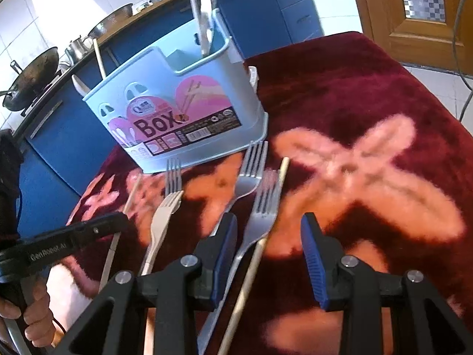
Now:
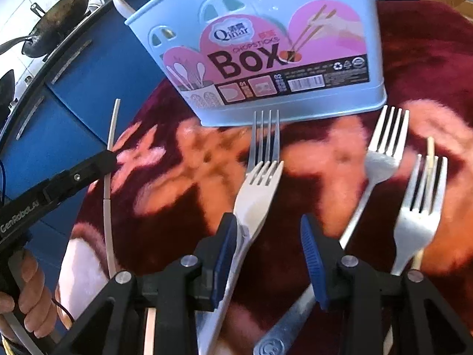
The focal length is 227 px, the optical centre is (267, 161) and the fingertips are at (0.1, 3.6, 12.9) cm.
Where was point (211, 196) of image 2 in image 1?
[143, 220]
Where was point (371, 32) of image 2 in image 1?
[234, 89]
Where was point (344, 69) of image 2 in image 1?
[220, 120]
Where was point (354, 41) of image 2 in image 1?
[220, 99]
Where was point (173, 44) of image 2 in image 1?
[113, 115]
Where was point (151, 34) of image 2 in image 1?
[99, 108]
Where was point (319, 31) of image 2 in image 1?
[194, 98]
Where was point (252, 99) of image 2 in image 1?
[168, 150]
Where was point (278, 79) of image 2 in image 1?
[179, 134]
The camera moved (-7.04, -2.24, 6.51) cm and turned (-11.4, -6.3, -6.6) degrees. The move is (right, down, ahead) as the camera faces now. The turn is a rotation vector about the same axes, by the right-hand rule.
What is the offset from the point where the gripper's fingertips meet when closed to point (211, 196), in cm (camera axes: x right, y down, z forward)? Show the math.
Same point in image 1: (143, 220)
Lens distortion: too large to triangulate
Depth by eye ≈ 16.8 cm
Right of the camera ≈ -4.3 cm
Down from the camera ≈ 2.6 cm
From the fingertips = (right, down, depth) - fingertips = (-4.3, 2.6, 16.8) - (0.1, 3.6, 12.9) = (-4.4, -1.0, 3.9) cm
If I closed now, would that point be between the fingertips? no
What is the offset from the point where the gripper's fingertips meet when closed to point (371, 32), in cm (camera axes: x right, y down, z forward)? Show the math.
Same point in image 1: (234, 89)
Lens distortion: too large to triangulate
Depth by eye ≈ 11.9 cm
Right of the camera ≈ 6.8 cm
Down from the camera ≈ -8.4 cm
From the fingertips = (right, down, depth) - fingertips = (6.8, -8.4, 11.9) - (0.1, 3.6, 12.9) = (6.7, -12.0, -1.0) cm
If I closed now, would that point be between the fingertips? no
